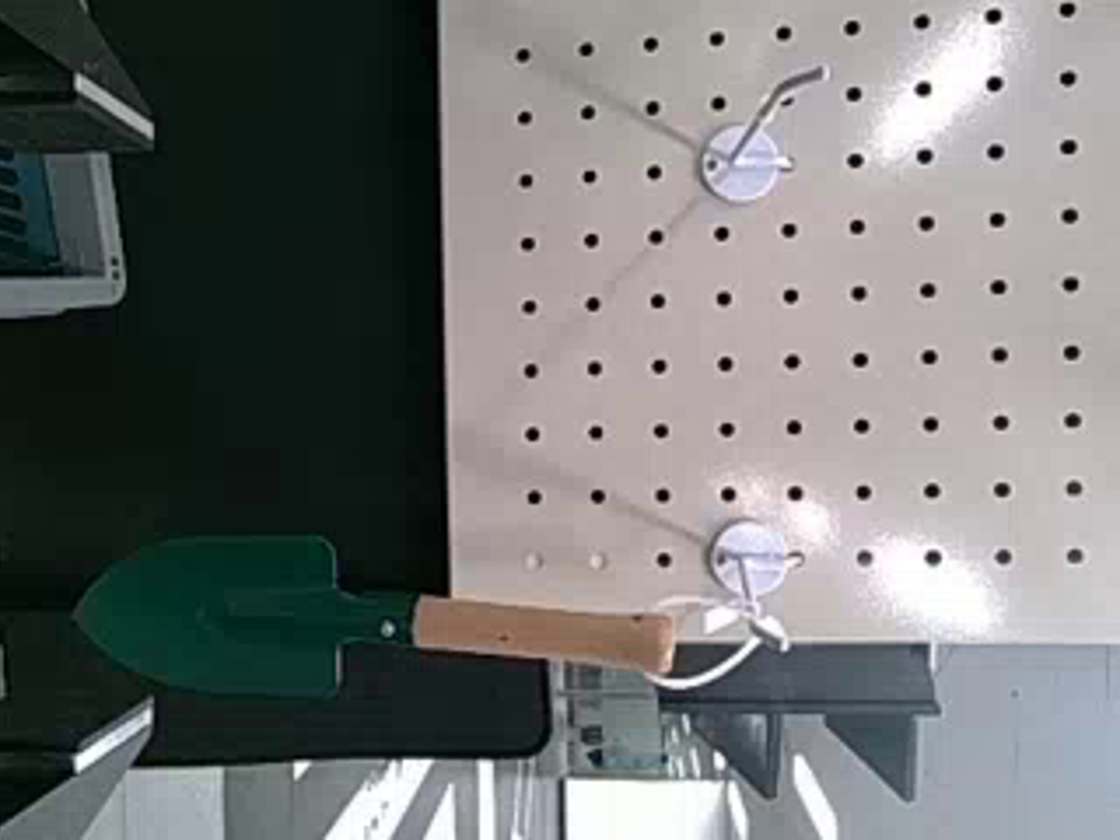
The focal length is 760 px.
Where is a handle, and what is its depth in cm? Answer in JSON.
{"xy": [460, 624], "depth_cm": 26.2}
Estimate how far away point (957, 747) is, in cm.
112.8
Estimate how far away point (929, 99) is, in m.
0.323
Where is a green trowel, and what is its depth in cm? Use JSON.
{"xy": [222, 614], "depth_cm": 27.5}
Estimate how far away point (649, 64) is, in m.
0.337
